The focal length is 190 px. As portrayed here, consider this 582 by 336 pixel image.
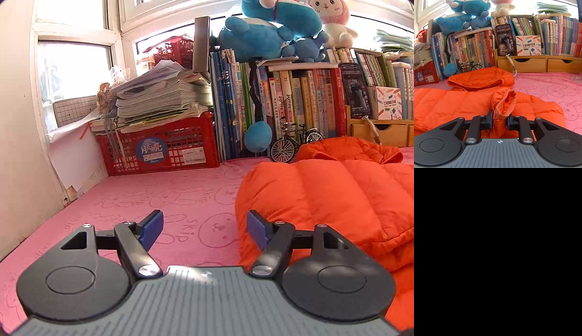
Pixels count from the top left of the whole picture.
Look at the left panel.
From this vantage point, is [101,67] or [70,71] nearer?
[70,71]

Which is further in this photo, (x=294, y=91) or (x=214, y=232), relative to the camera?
(x=294, y=91)

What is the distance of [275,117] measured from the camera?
463 millimetres

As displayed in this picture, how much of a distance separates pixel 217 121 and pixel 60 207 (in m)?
0.465

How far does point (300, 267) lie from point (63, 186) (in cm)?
54.2

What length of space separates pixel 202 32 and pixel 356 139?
1.495 feet

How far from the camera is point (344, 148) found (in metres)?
0.351

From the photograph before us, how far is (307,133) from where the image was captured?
0.446 m

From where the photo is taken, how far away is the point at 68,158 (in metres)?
0.432

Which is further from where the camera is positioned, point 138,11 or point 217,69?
point 138,11

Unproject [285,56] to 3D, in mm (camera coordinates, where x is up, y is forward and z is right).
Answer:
(297, 423, 210)

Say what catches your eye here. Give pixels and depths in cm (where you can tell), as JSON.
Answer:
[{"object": "jacket", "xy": [336, 197]}, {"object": "toy bicycle", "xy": [294, 145]}, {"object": "red crate", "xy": [160, 149], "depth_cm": 51.3}]

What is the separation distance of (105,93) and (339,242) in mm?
589

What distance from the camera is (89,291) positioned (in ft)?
0.135

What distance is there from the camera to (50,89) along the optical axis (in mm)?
386

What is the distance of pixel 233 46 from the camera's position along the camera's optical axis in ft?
1.372

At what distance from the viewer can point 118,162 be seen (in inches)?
21.88

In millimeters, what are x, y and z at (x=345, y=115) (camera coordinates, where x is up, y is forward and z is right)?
(136, 394, 363)
